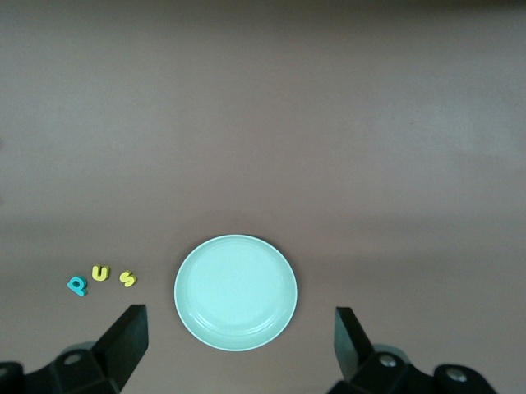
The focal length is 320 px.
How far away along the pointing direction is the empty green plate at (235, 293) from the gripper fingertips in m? Approx. 0.355 m
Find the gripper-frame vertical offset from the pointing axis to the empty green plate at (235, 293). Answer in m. Down by 0.142 m
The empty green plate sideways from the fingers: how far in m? Left by 0.035 m
